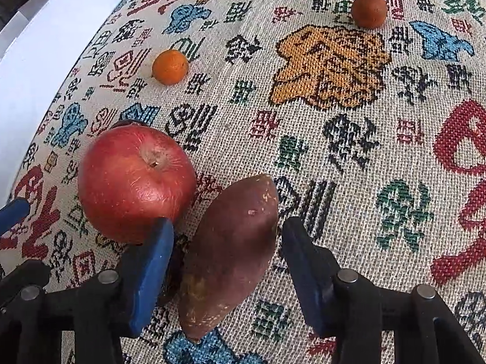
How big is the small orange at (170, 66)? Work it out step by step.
Physical span ≈ 3.1 cm
Edge pixels: (158, 81), (182, 53)
Apparent span = sqrt((182 - 158)^2 + (81 - 53)^2) = 37 px
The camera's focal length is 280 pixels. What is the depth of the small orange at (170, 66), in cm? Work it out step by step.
Depth = focal length * physical span / apparent span = 280 * 3.1 / 37 = 23.5 cm
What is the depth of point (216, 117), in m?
0.199
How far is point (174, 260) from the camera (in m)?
0.159
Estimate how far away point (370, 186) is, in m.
0.139
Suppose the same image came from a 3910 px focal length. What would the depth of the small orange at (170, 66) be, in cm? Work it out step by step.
Depth = focal length * physical span / apparent span = 3910 * 3.1 / 37 = 327.6 cm
